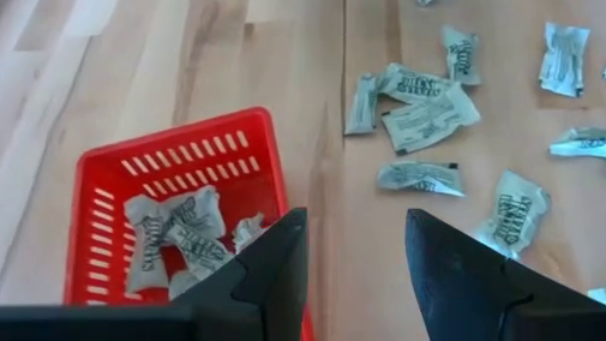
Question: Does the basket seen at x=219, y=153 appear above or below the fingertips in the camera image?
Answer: The basket seen at x=219, y=153 appears above the fingertips in the camera image.

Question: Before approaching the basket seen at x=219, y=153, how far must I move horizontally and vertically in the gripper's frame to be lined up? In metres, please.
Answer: You'd move 0.073 metres left and 0.023 metres down.

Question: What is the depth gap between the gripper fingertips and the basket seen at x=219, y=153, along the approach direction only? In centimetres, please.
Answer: The basket seen at x=219, y=153: 12.6 centimetres.

